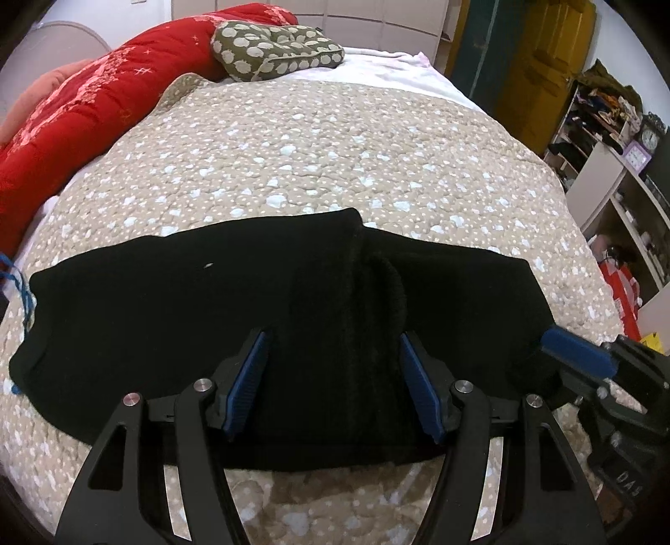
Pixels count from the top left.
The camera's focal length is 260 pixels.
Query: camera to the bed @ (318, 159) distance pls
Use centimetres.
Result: 25.3 cm
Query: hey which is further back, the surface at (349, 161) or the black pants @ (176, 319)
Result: the surface at (349, 161)
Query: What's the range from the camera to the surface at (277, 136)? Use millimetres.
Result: 276 mm
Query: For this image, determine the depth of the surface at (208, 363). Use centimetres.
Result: 10.6 cm
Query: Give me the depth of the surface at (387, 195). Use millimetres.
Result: 229 mm
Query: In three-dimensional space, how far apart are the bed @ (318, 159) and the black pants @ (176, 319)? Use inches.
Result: 8.3 in
